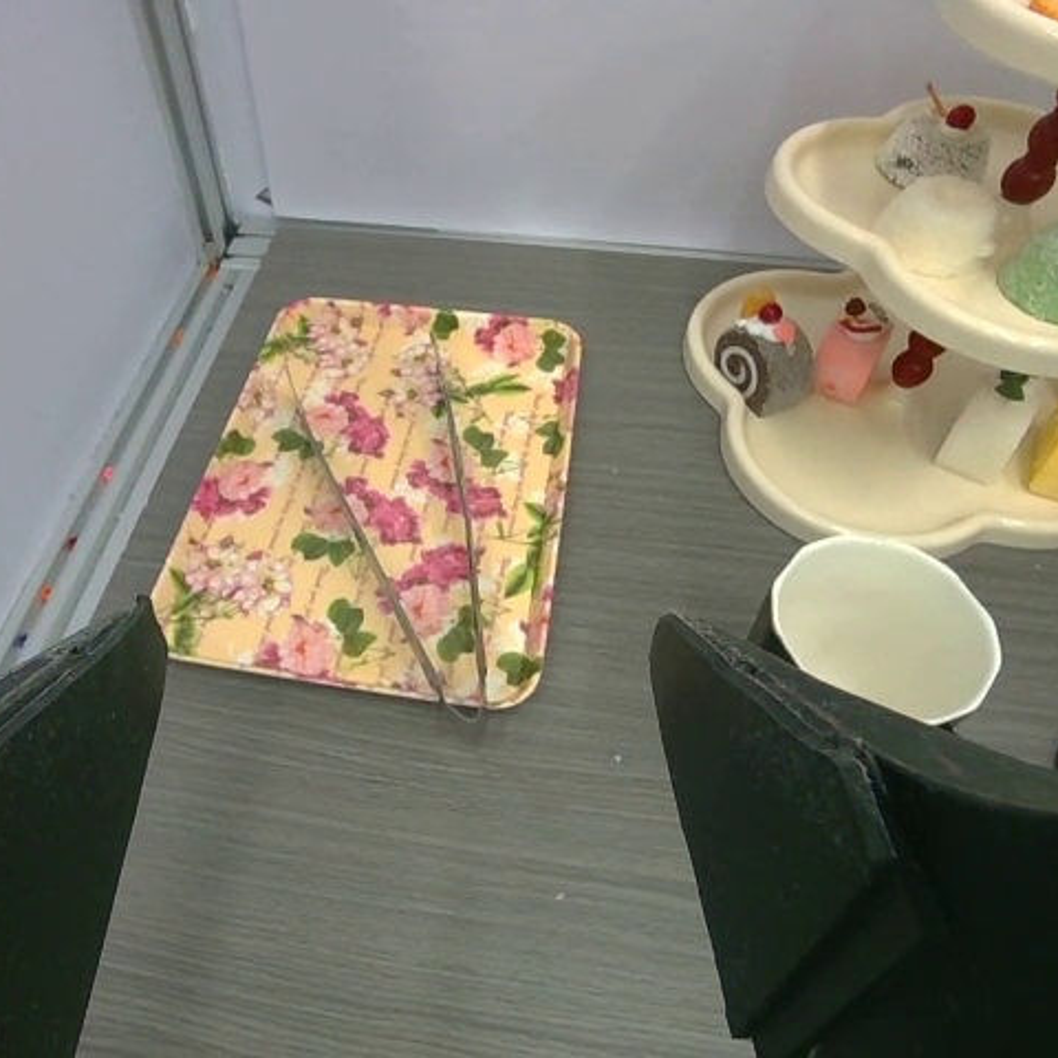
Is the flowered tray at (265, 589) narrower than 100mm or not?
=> No
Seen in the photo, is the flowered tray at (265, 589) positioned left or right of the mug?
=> left
